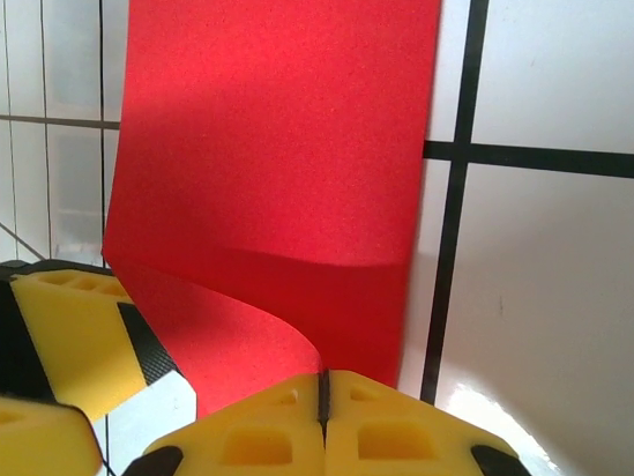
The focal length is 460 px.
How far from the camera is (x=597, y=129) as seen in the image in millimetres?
78

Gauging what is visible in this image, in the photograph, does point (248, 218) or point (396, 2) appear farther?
point (248, 218)

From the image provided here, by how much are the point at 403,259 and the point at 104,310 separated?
0.096 m

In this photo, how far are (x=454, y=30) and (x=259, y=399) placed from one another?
0.082m

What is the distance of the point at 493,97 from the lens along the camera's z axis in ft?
0.295

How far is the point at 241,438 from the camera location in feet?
0.235

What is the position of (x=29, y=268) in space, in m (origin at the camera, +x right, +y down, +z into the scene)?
(-0.104, 0.011, 0.163)

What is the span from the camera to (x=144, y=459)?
6.2 cm

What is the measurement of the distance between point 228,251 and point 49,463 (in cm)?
6.7

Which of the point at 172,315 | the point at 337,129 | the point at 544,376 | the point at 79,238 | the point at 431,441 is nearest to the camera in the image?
the point at 431,441

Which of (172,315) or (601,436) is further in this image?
(172,315)

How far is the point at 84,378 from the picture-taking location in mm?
150

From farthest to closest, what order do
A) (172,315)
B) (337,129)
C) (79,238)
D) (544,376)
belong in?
1. (79,238)
2. (172,315)
3. (337,129)
4. (544,376)

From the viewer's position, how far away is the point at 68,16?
0.252 metres

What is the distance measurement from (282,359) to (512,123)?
0.268ft

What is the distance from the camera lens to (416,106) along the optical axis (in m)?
0.101

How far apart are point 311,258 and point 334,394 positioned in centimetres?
4.6

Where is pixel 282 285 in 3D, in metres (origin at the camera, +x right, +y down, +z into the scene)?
(-0.009, 0.013, 0.125)

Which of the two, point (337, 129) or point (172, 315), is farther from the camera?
point (172, 315)

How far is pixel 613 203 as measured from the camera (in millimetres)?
77

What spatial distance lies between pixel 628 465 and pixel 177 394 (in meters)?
0.169

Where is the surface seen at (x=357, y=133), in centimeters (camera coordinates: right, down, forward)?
(1.0, -2.5, 10.9)

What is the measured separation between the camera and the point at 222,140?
0.133m
